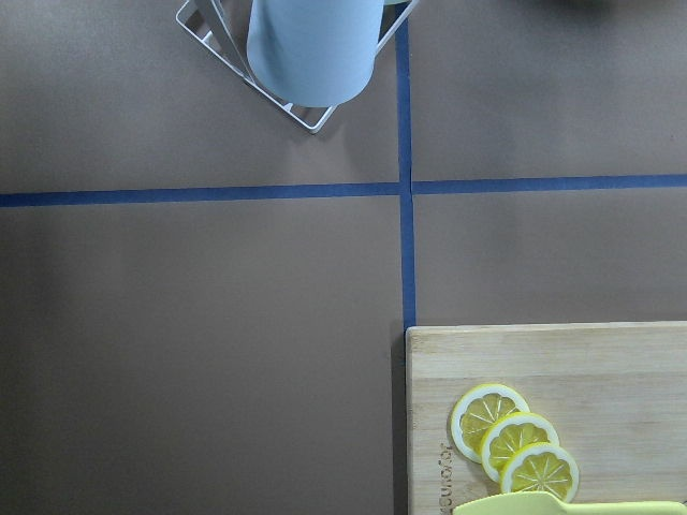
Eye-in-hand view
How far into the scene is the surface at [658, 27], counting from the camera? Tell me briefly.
Looking through the camera, the surface at [658, 27] is about 38.2cm away.
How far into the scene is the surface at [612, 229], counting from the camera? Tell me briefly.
Looking through the camera, the surface at [612, 229] is about 38.3cm away.
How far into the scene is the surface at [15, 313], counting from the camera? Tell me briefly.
Looking through the camera, the surface at [15, 313] is about 37.9cm away.
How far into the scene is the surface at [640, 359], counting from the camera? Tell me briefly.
Looking through the camera, the surface at [640, 359] is about 36.9cm away.
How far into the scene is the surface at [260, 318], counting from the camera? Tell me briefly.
Looking through the camera, the surface at [260, 318] is about 38.1cm away.
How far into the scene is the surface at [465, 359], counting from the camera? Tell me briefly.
Looking through the camera, the surface at [465, 359] is about 36.8cm away.
